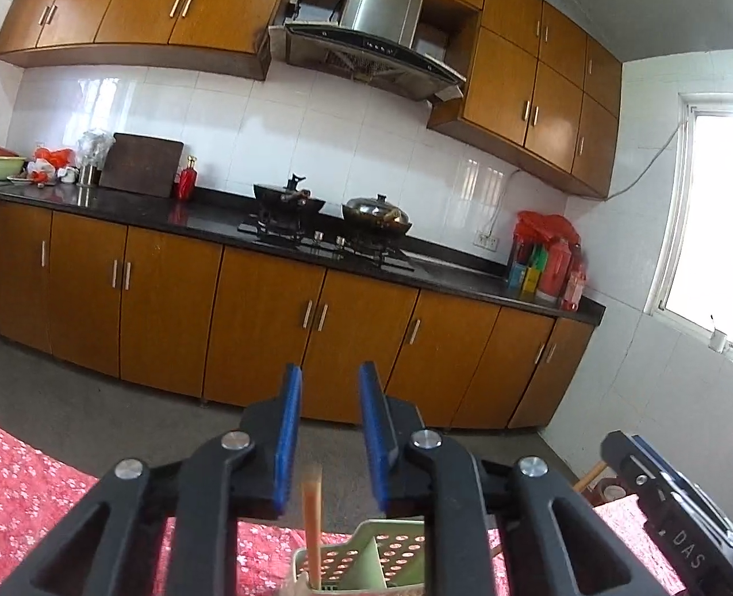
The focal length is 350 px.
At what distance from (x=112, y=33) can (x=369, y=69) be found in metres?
1.229

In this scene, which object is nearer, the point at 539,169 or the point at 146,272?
the point at 146,272

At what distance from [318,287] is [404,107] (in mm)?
1132

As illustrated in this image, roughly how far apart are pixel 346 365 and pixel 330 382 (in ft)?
0.347

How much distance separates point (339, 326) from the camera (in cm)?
137.2

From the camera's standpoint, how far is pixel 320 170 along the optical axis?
171.3 cm

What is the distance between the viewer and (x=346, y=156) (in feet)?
5.644

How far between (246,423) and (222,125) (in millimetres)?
1830

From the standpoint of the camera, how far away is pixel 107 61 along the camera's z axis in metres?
1.171

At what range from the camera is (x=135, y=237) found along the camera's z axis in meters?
1.076

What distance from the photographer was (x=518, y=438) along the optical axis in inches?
72.97

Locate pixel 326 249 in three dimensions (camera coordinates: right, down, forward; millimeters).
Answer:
(-153, -187, 1361)

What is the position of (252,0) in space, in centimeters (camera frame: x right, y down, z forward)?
(-44.6, -126.4, 104.2)

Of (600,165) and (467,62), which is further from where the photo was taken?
(600,165)

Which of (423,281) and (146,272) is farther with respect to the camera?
(423,281)

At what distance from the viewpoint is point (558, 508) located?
58mm

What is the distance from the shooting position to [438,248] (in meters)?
1.983

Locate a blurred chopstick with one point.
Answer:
[311,522]
